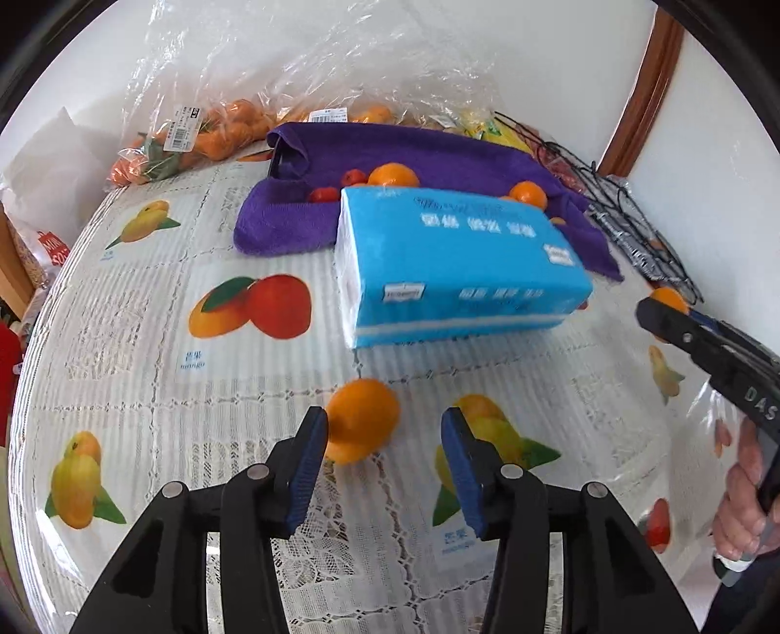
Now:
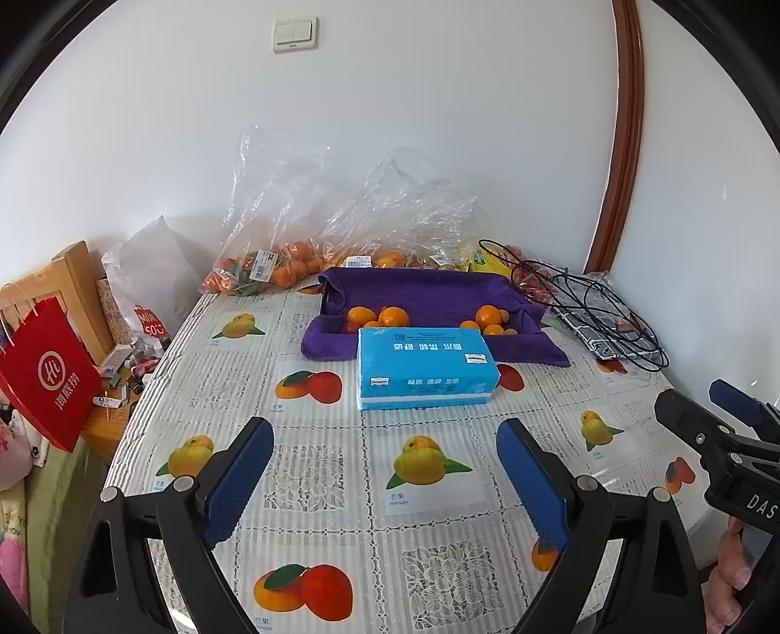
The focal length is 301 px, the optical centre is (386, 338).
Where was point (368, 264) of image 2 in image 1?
[343, 118]
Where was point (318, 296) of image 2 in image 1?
[267, 162]
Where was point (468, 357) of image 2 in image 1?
[550, 252]
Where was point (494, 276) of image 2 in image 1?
[514, 151]
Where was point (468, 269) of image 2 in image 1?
[481, 138]
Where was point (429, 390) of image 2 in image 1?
[489, 308]
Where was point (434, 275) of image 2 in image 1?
[437, 137]
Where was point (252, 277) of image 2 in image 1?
[168, 147]
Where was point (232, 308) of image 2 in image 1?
[141, 200]
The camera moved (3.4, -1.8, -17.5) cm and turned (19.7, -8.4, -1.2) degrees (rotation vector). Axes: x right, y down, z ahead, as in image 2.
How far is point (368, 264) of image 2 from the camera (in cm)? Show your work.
Same point in image 1: (343, 118)
Lens distortion: too large to triangulate
Depth ≈ 55.4 cm
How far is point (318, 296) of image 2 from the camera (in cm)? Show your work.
Same point in image 1: (267, 162)
Lens distortion: too large to triangulate
Depth ≈ 52.4 cm
